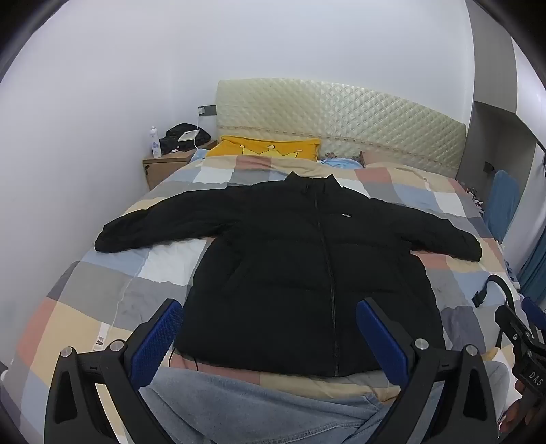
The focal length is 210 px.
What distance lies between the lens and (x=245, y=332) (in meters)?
0.323

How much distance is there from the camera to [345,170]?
1.015 meters

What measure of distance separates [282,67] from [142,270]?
135.1cm

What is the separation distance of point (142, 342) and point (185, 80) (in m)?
1.740

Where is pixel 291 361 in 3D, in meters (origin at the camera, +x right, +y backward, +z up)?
(0.035, -0.300, -0.203)

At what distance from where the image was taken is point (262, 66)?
102.3 centimetres

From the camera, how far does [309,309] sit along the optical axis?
368 mm

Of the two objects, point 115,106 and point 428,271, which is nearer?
point 428,271

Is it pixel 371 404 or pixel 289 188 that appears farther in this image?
pixel 289 188

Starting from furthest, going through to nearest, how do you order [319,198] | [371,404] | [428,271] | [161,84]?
1. [161,84]
2. [319,198]
3. [428,271]
4. [371,404]

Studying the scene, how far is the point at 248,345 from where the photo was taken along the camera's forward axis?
0.311 meters

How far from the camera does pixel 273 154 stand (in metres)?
1.034

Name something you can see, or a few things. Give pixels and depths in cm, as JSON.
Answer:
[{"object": "yellow pillow", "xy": [266, 149], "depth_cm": 108.9}, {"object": "checked quilt", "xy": [113, 283], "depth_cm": 42.8}, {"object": "large black puffer jacket", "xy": [300, 260], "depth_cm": 47.4}, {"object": "padded headboard", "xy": [341, 116], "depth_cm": 106.8}, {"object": "nightstand", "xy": [167, 164], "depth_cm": 118.0}]

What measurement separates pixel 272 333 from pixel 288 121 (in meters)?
1.220

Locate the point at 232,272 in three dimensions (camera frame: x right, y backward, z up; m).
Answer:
(-0.081, -0.440, -0.073)

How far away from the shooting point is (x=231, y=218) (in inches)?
23.90

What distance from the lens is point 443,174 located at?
1033 mm

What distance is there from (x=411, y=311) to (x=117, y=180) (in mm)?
1510
